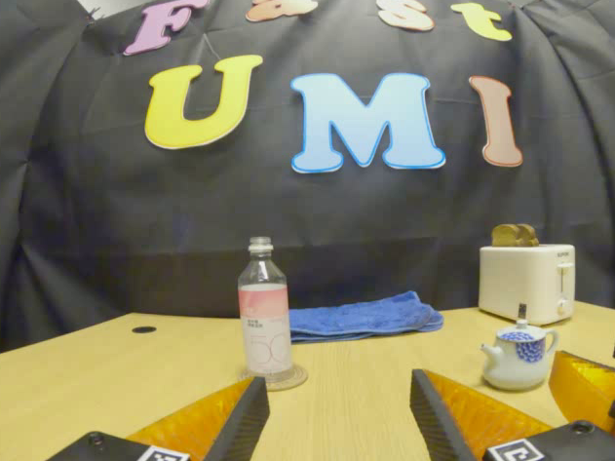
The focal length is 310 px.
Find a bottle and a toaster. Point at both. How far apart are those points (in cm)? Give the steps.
Bottle: pixel (261, 282), depth ≈ 37.5 cm
Toaster: pixel (525, 272), depth ≈ 52.2 cm
Gap in the image plane ≈ 46.8 cm
Depth gap = 52.2 − 37.5 = 14.7 cm
Straight-line distance = √(gap in the image plane² + depth gap²) = √(46.8² + 14.7²) = 49.1 cm
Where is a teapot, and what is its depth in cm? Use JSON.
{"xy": [520, 357], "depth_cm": 28.3}
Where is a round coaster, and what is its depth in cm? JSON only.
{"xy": [287, 379], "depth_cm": 37.5}
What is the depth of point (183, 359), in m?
0.45
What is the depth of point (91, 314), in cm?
69.1
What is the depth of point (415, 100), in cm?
73.2
